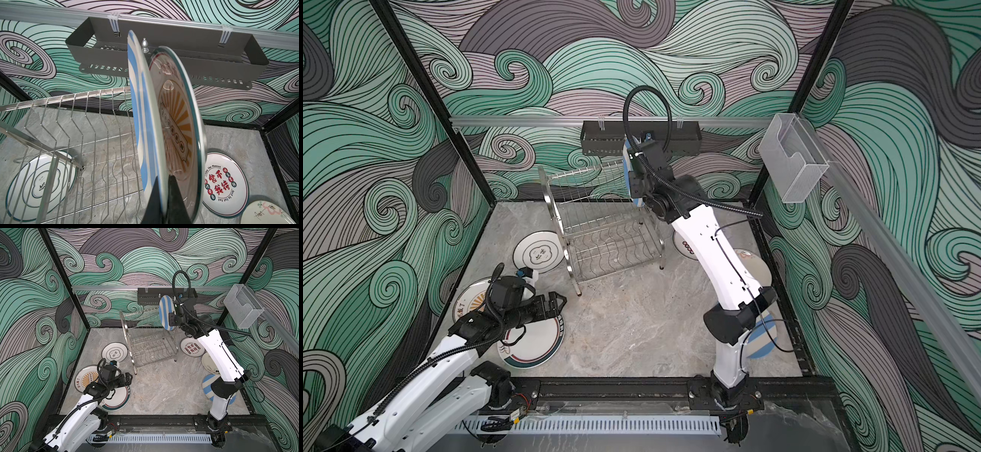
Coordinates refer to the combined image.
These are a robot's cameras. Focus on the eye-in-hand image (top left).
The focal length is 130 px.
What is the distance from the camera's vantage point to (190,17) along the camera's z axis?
0.307 meters

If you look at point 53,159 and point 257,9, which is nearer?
point 257,9

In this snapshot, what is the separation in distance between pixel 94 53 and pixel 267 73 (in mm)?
511

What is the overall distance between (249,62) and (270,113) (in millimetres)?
391

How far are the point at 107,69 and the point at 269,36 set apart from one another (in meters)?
0.391

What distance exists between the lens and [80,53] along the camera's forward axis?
0.263 metres

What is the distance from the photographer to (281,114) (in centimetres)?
48.2

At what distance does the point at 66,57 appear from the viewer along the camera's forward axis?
483 millimetres

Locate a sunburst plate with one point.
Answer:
(176, 119)

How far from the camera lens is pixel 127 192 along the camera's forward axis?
1.490ft

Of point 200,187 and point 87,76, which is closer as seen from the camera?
point 200,187

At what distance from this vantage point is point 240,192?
0.412 meters

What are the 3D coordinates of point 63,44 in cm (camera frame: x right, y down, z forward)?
(-27.4, -20.5, 44.4)

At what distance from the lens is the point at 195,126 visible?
78mm

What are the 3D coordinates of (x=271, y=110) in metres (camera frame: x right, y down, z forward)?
(0.539, -0.007, 0.490)

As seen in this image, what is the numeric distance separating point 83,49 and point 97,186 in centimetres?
42.1

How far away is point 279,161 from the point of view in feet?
1.619

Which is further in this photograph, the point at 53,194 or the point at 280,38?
the point at 53,194
